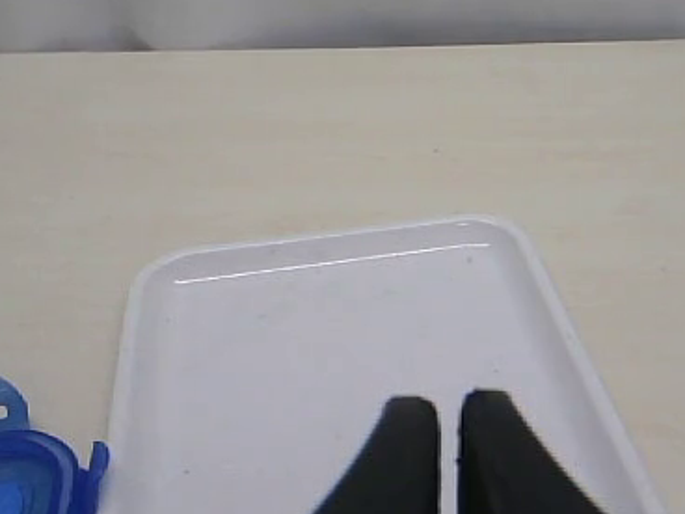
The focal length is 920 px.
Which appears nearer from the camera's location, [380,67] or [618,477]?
[618,477]

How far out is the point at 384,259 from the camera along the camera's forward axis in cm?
47.0

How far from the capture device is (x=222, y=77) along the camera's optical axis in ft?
2.234

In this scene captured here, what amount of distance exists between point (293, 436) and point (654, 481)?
0.142 meters

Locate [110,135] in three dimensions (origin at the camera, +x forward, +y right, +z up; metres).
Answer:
(0.612, -0.150, 0.079)

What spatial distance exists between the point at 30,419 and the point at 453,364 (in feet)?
0.587

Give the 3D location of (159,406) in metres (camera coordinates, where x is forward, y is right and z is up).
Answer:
(0.395, -0.077, -0.063)

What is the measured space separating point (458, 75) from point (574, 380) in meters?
0.335

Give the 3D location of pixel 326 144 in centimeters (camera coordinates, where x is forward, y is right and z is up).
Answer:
(58.2, -1.0, 7.1)

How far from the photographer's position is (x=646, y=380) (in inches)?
15.14

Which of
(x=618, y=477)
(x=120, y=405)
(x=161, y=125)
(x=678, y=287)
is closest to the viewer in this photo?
(x=618, y=477)

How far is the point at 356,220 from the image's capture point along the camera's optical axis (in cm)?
50.6

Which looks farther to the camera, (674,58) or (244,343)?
(674,58)

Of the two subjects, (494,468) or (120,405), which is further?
(120,405)

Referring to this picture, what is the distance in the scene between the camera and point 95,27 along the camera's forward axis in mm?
730

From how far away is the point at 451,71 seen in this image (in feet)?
2.182

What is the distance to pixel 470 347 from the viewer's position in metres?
0.410

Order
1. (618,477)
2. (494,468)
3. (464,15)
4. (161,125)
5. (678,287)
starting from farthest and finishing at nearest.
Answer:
(464,15), (161,125), (678,287), (618,477), (494,468)

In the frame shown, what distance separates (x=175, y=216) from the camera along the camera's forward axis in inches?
20.60

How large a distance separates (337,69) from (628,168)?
241 mm

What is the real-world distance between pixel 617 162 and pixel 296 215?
0.634 feet

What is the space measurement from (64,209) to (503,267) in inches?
9.98

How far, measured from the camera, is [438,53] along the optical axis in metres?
0.693
